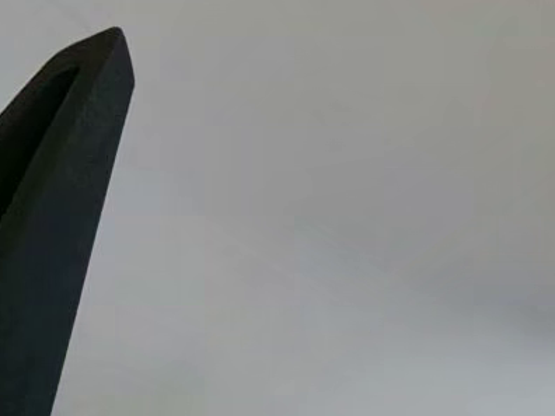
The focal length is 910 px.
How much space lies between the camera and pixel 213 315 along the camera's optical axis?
480 mm

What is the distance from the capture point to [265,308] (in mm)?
490

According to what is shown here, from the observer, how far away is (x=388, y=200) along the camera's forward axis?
0.524 metres

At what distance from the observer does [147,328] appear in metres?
0.468

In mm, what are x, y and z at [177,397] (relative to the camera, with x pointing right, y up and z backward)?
(-47, -91, -466)

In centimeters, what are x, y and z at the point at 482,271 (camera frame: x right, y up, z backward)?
(12.2, -3.7, -53.6)

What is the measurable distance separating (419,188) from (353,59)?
0.086 metres

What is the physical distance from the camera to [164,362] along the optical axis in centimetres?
46.8

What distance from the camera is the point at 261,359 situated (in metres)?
0.484

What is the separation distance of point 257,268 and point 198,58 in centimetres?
11.9

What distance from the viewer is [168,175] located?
1.593 feet

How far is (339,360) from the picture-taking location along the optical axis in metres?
0.498

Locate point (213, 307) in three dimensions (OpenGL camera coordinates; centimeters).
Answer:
(-3.1, -5.0, -48.1)

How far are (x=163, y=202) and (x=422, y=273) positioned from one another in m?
0.153

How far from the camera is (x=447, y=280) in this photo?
0.527m

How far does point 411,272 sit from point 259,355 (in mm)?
100

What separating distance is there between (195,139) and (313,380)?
142mm
